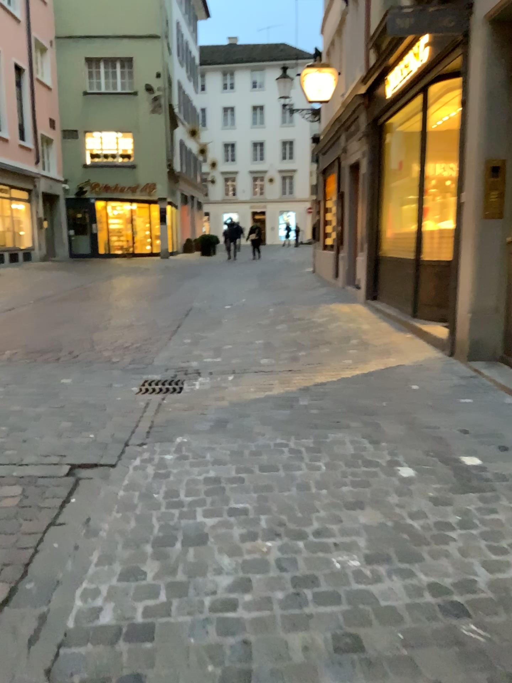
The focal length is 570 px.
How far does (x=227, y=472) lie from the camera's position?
289 cm

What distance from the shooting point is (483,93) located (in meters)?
4.53

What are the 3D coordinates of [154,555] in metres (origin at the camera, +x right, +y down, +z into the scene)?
(-0.39, 0.85, 2.18)

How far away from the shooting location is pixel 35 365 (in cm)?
496

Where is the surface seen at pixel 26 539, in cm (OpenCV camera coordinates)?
(-93, 83, 230)

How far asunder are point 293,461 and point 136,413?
130cm

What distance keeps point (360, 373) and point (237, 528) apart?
247 cm

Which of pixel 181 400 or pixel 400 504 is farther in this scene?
pixel 181 400

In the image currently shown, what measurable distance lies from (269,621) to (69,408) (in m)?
2.52

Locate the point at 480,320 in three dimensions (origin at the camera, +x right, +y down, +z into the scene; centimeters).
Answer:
(188, -12, 473)

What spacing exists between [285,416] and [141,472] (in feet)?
3.66

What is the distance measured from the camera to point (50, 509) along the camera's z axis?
254 centimetres

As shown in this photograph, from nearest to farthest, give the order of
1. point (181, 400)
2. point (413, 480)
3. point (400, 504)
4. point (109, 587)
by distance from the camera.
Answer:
point (109, 587) → point (400, 504) → point (413, 480) → point (181, 400)

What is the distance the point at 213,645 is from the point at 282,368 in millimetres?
3192

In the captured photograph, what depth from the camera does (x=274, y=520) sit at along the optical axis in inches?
95.3

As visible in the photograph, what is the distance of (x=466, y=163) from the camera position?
184 inches

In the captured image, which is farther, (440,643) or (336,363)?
(336,363)

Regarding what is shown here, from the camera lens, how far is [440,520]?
2379mm

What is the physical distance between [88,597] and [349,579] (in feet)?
2.98

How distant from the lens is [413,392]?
13.4 ft

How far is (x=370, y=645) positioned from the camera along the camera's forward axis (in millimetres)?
1680

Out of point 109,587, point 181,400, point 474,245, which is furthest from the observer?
point 474,245

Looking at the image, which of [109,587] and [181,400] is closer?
[109,587]
